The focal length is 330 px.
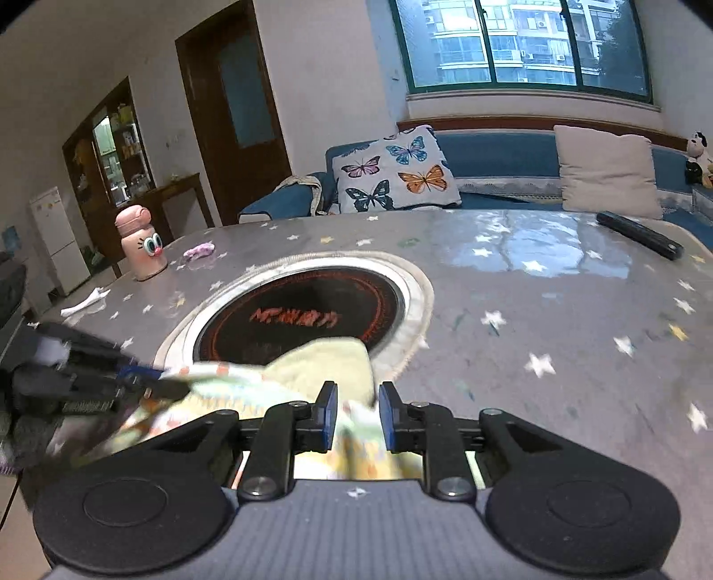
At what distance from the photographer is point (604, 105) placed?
152.5 cm

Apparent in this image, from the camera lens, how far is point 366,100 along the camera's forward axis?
5.767ft

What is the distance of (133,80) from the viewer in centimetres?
212.8

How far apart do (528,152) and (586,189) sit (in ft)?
1.21

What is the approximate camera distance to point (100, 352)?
0.20 metres

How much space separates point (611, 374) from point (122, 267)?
4243 millimetres

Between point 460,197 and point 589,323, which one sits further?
point 460,197

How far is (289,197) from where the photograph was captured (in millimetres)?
1617

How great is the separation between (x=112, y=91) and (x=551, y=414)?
14.137ft

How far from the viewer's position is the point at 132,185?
7.722ft

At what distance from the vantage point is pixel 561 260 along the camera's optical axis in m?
0.34

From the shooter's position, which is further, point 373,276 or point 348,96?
point 348,96

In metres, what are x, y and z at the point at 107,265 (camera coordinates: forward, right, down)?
(3.672, -3.519, -0.615)

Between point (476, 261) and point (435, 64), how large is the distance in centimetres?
251.8

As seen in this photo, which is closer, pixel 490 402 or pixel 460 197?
pixel 490 402

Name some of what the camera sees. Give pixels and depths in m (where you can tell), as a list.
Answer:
- butterfly cushion (395,174): 1.542 m
- pink bottle (140,243): 0.537 m
- black remote (640,234)

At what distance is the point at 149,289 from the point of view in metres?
0.52

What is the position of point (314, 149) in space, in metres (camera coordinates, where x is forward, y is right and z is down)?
(2.044, -0.285, -1.081)
